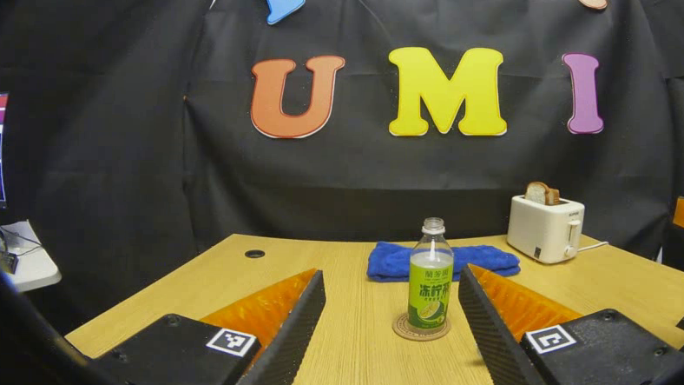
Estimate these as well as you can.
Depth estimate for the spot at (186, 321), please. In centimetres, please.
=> Approximately 8.0 centimetres.
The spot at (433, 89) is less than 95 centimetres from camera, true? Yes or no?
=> Yes
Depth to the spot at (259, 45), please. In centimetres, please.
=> 77.0 centimetres or so.
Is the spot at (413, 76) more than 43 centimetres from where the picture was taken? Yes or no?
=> Yes
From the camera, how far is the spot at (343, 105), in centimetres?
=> Approximately 72.7 centimetres.
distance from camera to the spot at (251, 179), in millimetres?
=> It's 808 millimetres away.
